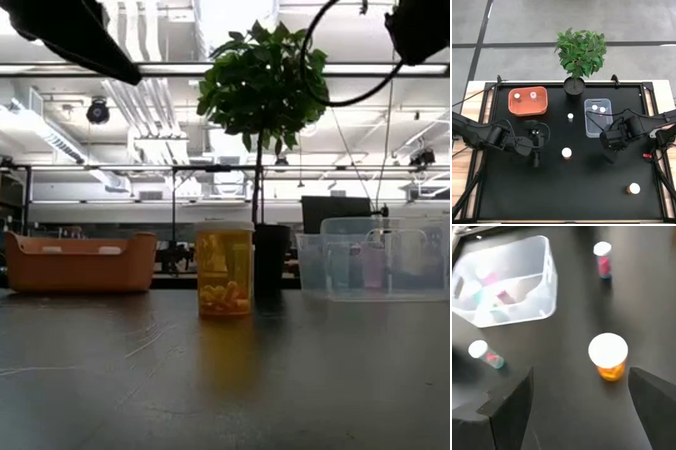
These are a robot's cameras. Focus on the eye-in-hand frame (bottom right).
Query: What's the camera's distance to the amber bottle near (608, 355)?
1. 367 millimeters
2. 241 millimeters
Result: 2
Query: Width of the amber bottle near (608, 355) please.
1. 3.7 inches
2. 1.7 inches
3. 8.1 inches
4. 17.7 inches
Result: 2
